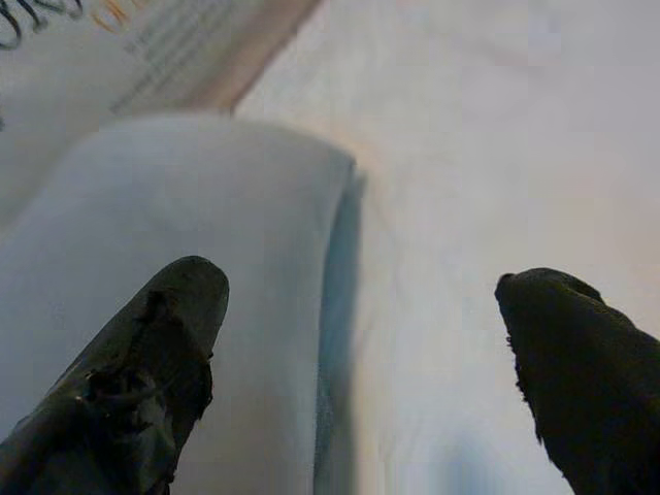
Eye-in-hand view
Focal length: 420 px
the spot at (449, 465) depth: 21 cm
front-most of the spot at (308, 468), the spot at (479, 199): the spot at (308, 468)
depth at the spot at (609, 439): 7 cm
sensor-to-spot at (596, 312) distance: 8 cm
